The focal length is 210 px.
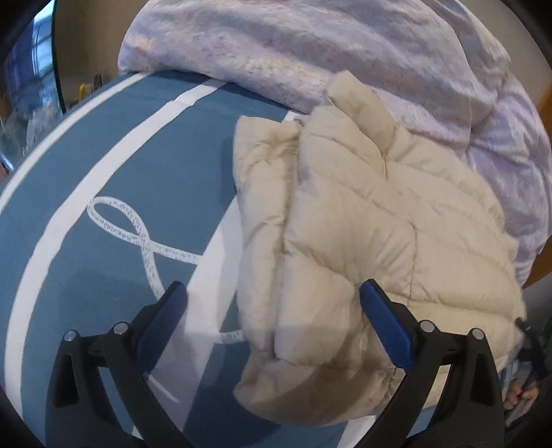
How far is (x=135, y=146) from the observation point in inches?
6.10

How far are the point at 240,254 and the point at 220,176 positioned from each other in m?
0.068

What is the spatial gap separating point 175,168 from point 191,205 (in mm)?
41

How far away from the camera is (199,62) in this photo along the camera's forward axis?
0.695 ft

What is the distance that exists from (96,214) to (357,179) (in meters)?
0.185

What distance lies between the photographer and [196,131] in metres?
0.185

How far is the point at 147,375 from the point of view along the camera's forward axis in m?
0.082

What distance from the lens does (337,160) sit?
0.401 ft

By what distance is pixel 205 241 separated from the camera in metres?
0.135

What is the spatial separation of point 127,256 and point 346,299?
13.4 centimetres

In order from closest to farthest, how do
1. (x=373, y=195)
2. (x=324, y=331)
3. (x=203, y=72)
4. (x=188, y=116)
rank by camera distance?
(x=324, y=331), (x=373, y=195), (x=188, y=116), (x=203, y=72)

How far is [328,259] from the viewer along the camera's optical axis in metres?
0.101

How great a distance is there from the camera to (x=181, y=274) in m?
0.120

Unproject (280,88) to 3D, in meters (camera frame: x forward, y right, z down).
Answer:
(0.226, 0.007, -0.170)

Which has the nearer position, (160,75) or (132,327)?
(132,327)

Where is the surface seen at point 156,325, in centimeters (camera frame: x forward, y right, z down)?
(7.2, -5.0, 4.2)

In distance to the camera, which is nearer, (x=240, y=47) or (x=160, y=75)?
(x=240, y=47)

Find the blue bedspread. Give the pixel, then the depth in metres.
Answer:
[104,165], 0.136 metres
